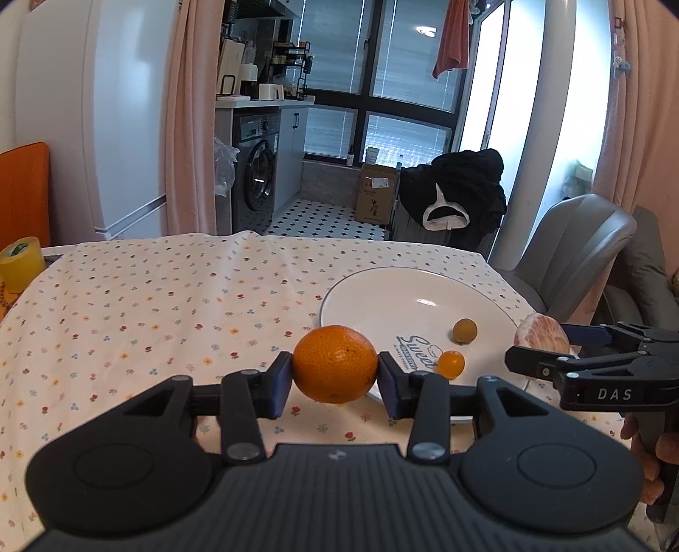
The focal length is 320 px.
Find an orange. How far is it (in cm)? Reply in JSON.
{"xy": [333, 359], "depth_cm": 13.2}
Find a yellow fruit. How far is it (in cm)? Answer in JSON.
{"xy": [451, 363], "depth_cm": 26.5}
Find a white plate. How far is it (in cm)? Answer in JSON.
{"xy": [406, 311], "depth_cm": 33.8}
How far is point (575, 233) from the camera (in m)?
0.870
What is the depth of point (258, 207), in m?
1.861
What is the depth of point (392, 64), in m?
2.139
